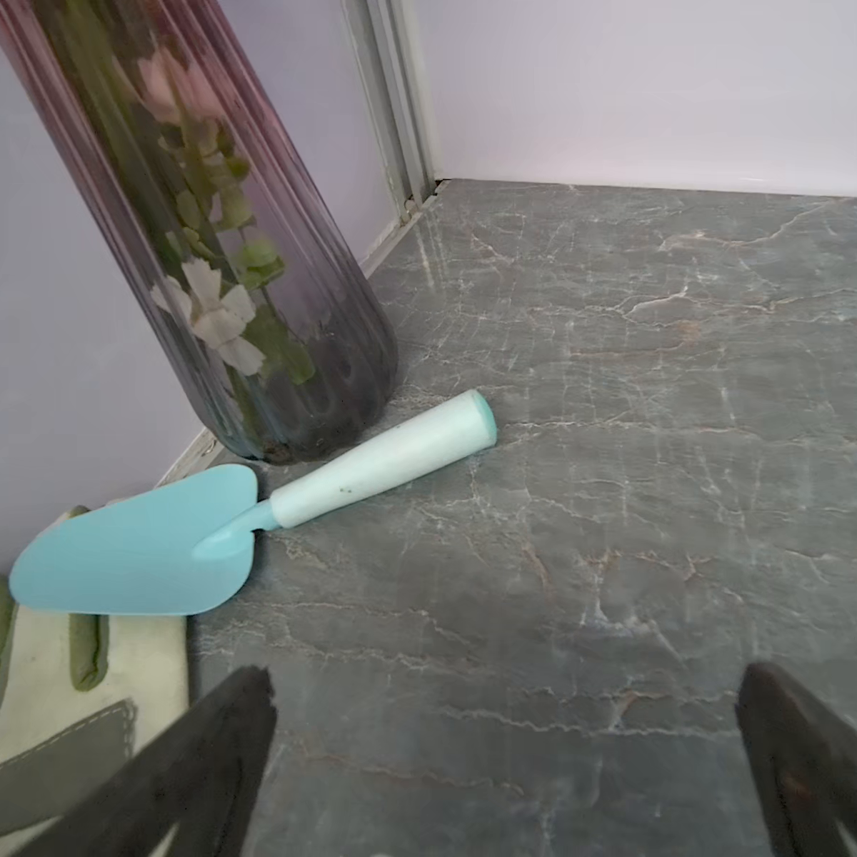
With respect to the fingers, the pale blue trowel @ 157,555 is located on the left.
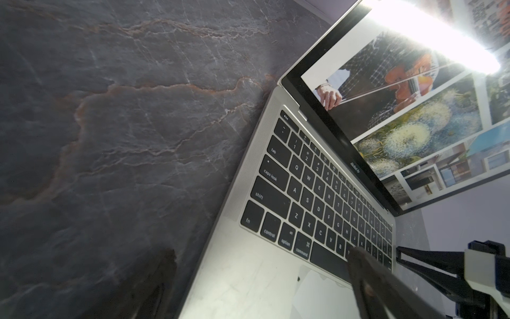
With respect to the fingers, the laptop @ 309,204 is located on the right.
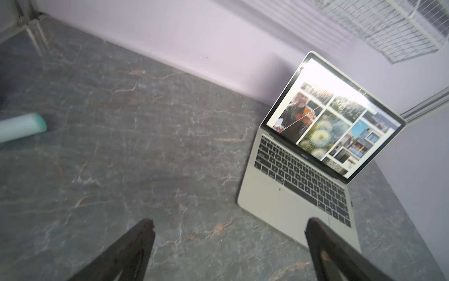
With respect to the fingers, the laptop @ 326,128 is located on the right.
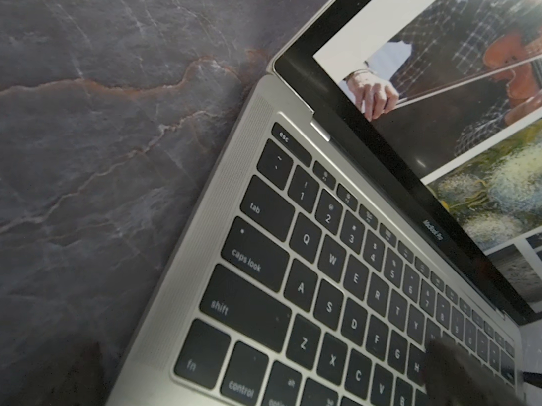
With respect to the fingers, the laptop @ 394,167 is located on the right.
